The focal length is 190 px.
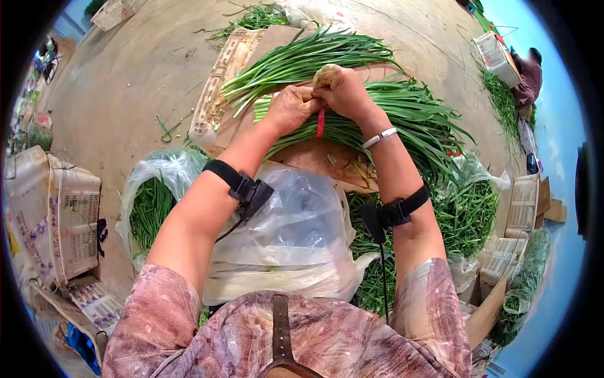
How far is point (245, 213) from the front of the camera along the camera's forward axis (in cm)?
29.9

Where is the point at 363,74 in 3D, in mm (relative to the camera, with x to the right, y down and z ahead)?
(175, -302, 412)

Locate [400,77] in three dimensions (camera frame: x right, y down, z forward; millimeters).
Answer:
(288, -316, 412)

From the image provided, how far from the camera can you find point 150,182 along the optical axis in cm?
65.1

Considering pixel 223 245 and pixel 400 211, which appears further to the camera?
pixel 223 245

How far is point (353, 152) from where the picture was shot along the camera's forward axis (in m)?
0.399

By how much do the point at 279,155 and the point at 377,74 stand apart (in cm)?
34.5

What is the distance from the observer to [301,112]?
0.959ft

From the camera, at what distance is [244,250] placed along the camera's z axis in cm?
33.2

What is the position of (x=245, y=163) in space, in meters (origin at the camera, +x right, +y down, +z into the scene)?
(-0.071, -0.038, 0.258)

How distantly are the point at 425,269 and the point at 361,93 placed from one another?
0.826 feet

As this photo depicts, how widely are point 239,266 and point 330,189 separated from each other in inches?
9.35

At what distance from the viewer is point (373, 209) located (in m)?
0.290

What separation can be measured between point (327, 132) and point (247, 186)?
0.187 meters

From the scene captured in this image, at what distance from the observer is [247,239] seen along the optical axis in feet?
1.111

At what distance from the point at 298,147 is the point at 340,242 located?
21.7 cm

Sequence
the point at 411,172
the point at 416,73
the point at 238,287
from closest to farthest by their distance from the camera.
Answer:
the point at 411,172, the point at 238,287, the point at 416,73

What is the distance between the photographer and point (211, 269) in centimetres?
36.1

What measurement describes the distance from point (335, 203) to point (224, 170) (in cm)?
22.1

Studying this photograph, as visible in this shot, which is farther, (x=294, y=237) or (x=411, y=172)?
(x=294, y=237)

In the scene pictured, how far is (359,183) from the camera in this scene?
41.0 cm

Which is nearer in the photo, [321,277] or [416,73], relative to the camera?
[321,277]

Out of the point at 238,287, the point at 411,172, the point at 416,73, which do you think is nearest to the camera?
the point at 411,172
